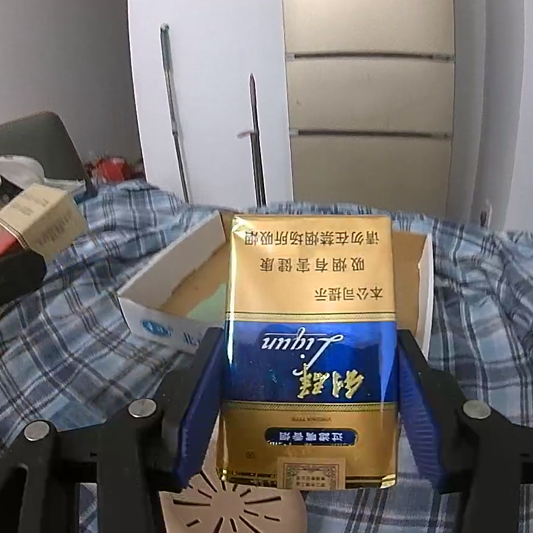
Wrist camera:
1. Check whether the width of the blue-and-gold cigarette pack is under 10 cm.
yep
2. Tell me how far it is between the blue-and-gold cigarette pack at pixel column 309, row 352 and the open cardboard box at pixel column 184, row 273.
Roughly 29.3 cm.
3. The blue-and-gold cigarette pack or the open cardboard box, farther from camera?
That's the open cardboard box.
